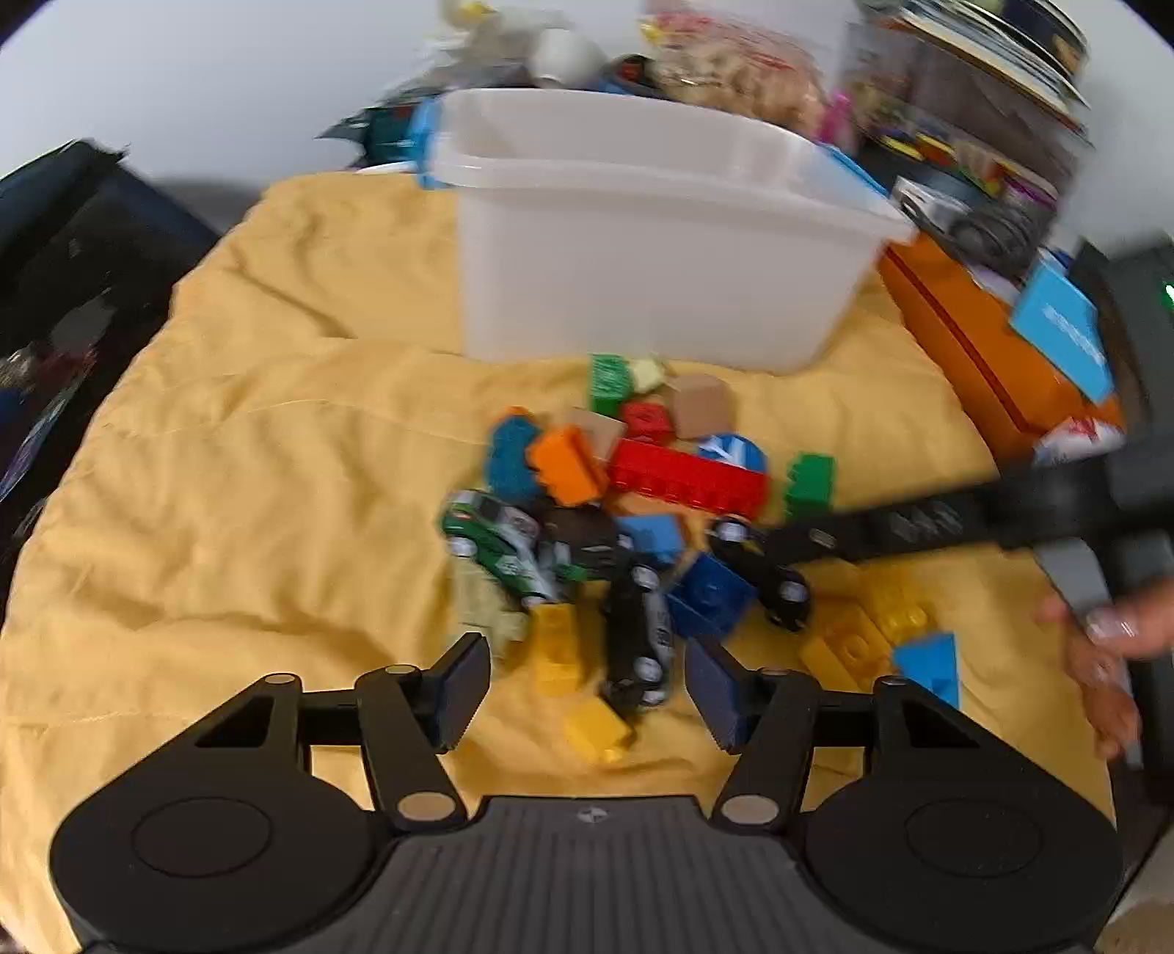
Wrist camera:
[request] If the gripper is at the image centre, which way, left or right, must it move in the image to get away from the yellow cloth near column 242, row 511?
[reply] right
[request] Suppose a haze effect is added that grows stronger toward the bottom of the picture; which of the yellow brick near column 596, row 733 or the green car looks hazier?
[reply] the yellow brick
